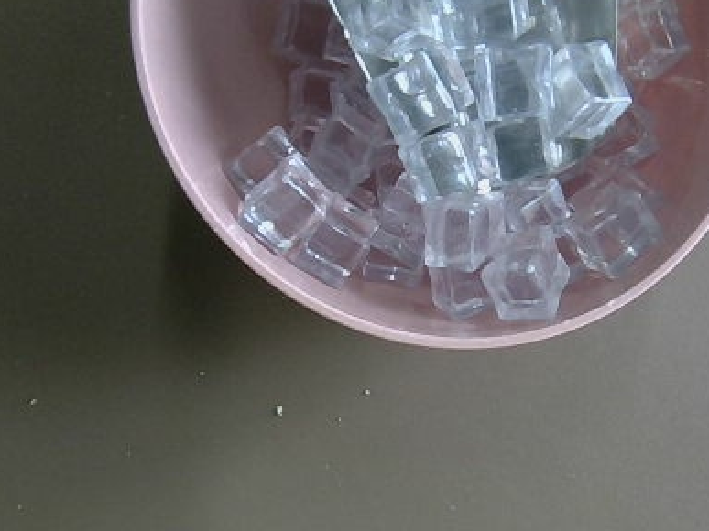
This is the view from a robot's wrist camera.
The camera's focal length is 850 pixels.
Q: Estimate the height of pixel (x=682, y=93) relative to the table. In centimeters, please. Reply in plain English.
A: Pixel (x=682, y=93) is 5.4 centimetres above the table.
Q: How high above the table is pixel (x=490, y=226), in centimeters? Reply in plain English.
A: Pixel (x=490, y=226) is 7.7 centimetres above the table.
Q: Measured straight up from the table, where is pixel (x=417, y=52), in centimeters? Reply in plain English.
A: Measured up from the table, pixel (x=417, y=52) is at 8.9 centimetres.
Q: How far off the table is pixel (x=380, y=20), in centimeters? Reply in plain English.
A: Pixel (x=380, y=20) is 9.1 centimetres above the table.
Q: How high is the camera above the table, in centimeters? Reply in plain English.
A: The camera is 35.8 centimetres above the table.
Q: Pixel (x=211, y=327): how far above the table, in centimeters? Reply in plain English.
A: Measured up from the table, pixel (x=211, y=327) is at 0.0 centimetres.
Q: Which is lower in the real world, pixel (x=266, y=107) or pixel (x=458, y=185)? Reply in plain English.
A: The one that's lower is pixel (x=266, y=107).
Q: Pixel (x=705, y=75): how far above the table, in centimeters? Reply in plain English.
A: Relative to the table, the height of pixel (x=705, y=75) is 6.5 centimetres.
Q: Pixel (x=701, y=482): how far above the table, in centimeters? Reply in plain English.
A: Measured up from the table, pixel (x=701, y=482) is at 0.0 centimetres.
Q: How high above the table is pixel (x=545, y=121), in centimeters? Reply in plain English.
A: Measured up from the table, pixel (x=545, y=121) is at 8.6 centimetres.
